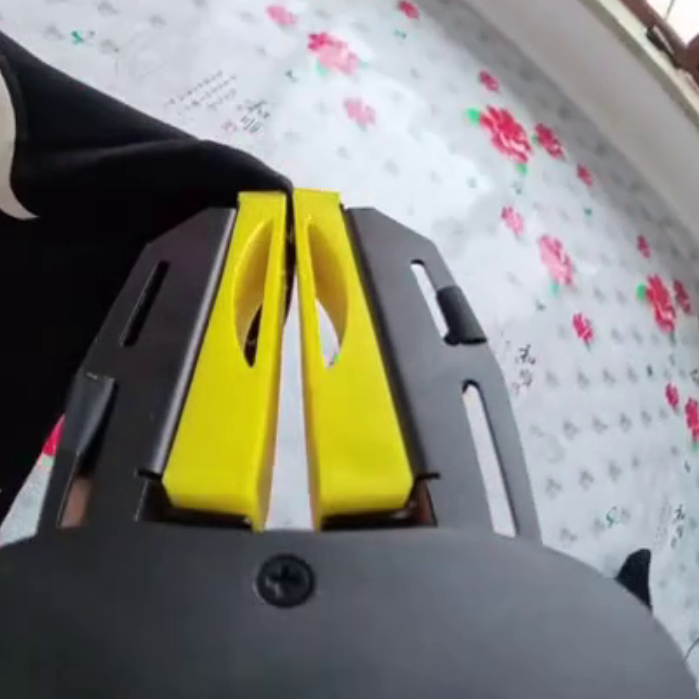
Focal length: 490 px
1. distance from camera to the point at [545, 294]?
96.3 cm
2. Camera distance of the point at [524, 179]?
105.9 cm
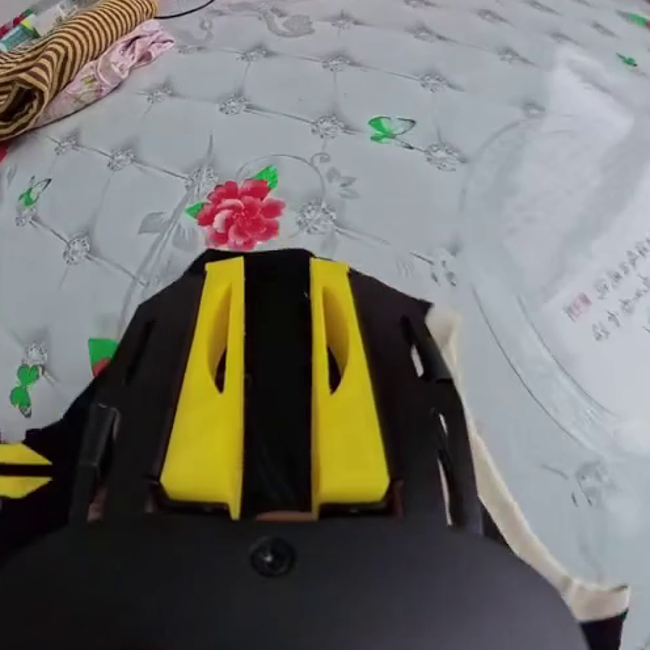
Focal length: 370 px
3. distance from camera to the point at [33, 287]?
24.9 cm
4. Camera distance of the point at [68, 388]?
21.9 cm
